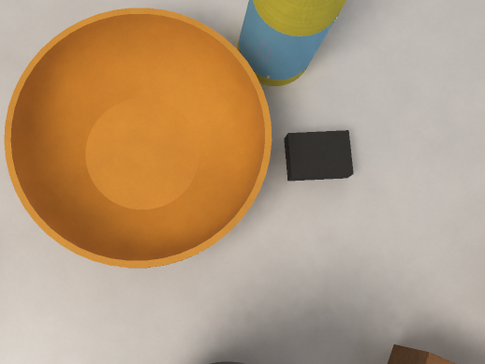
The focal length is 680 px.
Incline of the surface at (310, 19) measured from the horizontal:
67 deg
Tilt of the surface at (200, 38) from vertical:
7 deg
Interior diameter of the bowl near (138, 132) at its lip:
0.154 m
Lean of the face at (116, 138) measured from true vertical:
90 deg
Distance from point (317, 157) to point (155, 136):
0.112 m
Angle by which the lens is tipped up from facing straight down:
11 deg
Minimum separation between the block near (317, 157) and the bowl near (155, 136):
0.033 m
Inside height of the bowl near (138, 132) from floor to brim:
0.062 m
